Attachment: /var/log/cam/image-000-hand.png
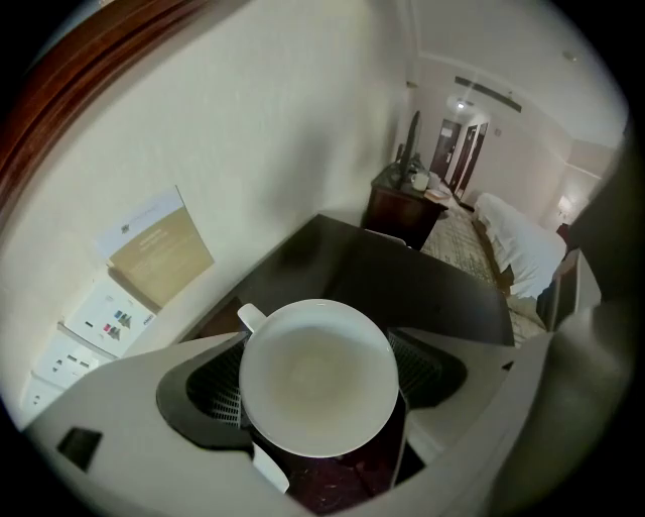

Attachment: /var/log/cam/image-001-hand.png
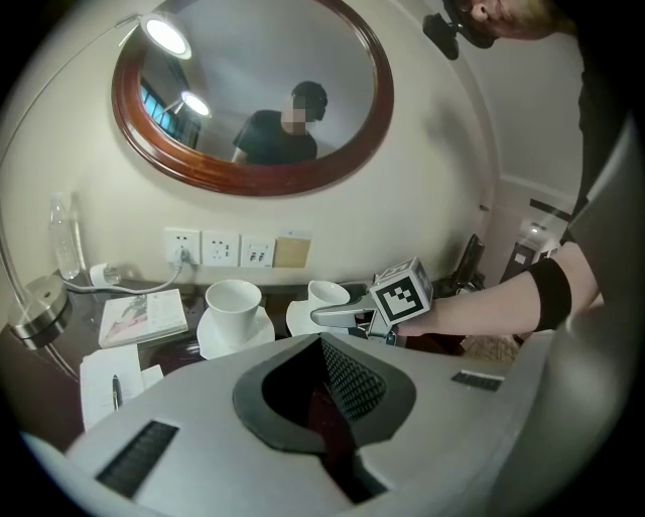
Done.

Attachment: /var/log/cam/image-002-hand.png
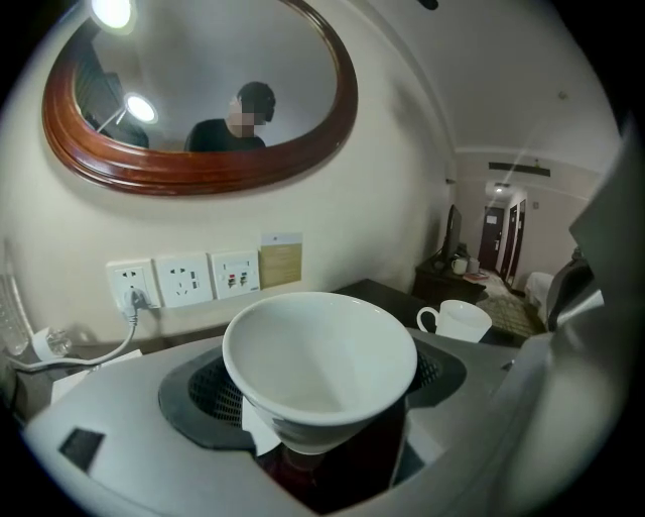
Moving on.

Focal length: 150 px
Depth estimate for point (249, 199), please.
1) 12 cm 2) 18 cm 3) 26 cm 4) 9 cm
3)
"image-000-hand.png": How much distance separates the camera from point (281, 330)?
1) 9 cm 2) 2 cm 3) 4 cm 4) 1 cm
1)
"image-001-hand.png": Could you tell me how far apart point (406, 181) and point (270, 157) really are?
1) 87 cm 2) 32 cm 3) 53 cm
3)
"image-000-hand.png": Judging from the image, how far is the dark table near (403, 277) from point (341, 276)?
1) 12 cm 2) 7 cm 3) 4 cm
1)
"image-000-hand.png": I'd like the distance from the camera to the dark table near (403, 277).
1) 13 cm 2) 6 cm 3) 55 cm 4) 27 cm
4)
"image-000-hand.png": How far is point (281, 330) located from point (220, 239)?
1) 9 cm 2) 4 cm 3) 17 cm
3)
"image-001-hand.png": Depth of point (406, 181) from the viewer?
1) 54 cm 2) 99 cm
1)
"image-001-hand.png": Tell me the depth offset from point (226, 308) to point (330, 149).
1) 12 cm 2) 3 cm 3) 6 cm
1)
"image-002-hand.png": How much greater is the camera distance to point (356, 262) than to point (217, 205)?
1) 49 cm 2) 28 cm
2)
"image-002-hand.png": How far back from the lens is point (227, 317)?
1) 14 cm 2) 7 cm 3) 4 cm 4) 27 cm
4)
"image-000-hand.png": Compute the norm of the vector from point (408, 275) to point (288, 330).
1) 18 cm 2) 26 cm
2)
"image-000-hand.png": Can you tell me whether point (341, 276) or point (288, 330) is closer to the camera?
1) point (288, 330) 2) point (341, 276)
1)
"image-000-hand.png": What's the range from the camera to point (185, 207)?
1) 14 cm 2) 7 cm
1)
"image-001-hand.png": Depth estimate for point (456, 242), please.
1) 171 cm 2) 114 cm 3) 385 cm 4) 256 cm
2)
